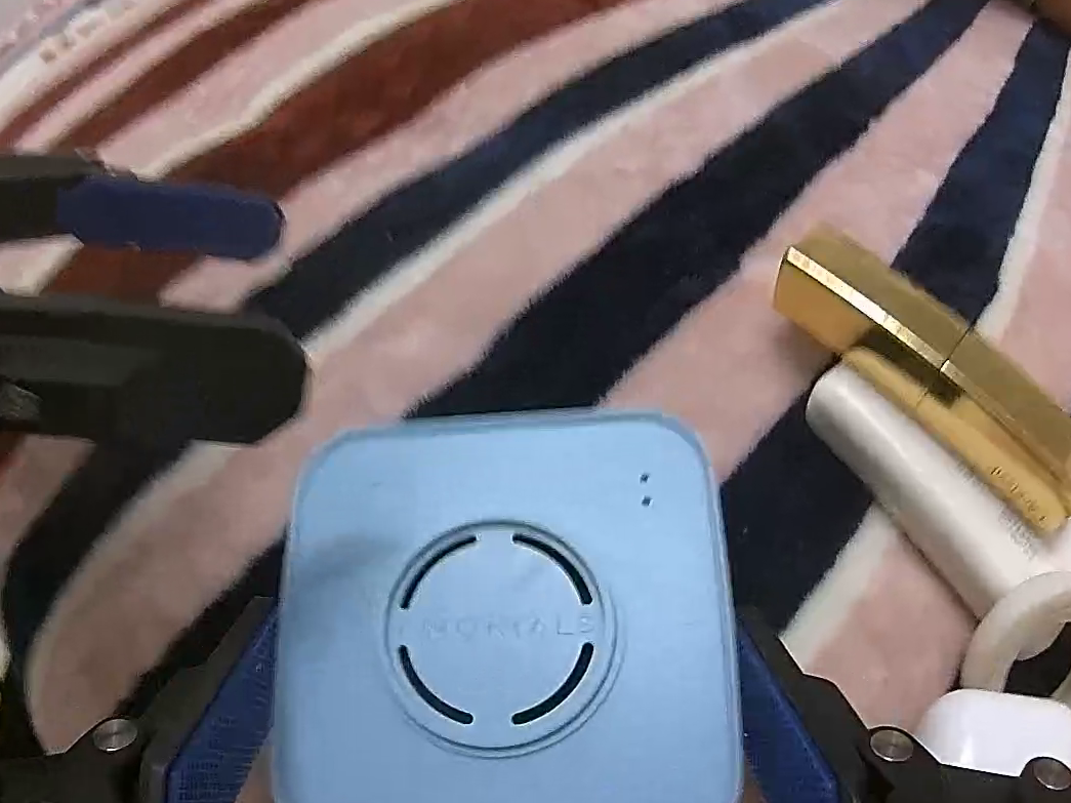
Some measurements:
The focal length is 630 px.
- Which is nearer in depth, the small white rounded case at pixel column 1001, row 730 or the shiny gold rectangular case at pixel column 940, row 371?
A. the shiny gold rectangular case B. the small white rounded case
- B
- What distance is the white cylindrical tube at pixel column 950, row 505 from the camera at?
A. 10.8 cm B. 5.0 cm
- A
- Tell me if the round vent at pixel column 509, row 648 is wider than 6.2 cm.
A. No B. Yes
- A
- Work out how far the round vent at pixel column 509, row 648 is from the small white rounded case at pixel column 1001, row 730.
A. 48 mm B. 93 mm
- B
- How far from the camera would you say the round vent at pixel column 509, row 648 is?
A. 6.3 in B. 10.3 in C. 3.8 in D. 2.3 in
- C
